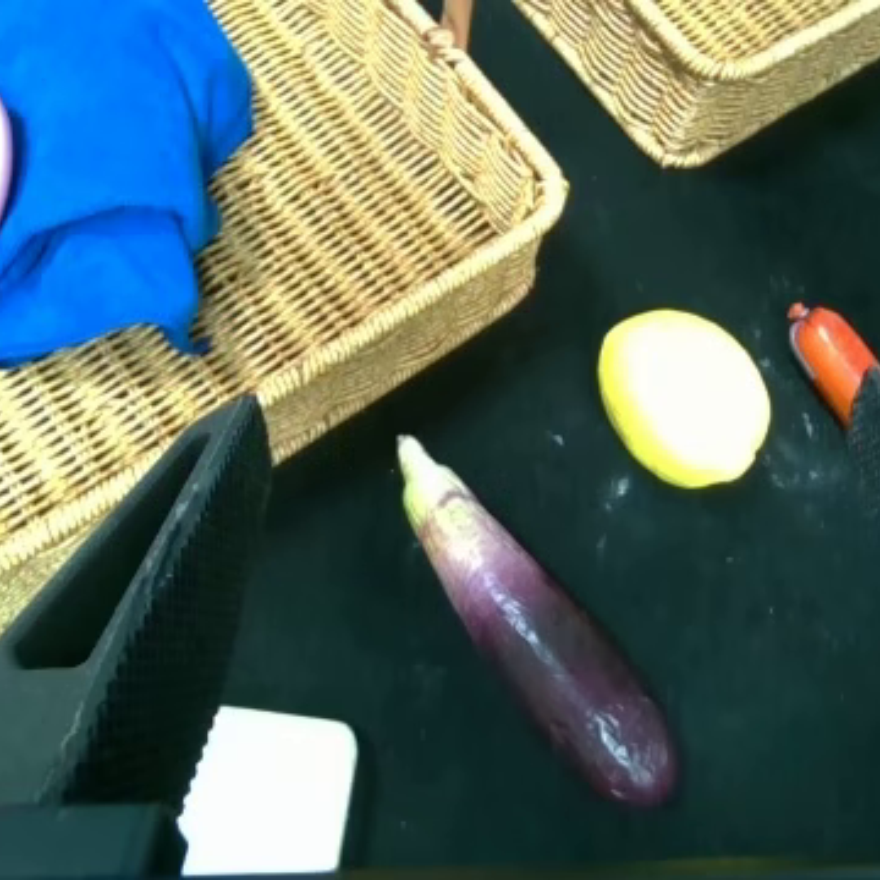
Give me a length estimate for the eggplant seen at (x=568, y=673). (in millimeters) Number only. 163
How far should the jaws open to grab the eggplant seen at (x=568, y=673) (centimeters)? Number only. 3.8
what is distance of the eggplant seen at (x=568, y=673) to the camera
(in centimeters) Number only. 29.1
